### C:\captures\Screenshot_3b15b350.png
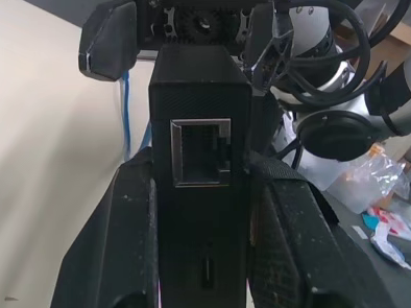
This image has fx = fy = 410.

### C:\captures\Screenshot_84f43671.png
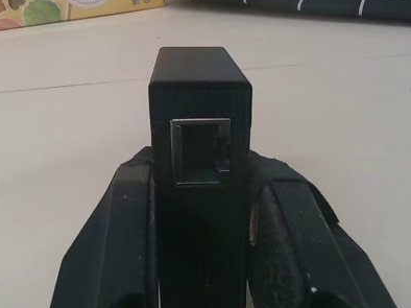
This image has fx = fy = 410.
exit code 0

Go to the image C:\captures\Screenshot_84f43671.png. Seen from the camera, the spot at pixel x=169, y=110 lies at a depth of 7.8 centimetres.
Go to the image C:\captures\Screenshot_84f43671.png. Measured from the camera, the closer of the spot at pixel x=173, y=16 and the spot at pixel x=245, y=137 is the spot at pixel x=245, y=137.
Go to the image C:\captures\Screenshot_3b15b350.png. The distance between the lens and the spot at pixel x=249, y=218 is 8.5 centimetres.
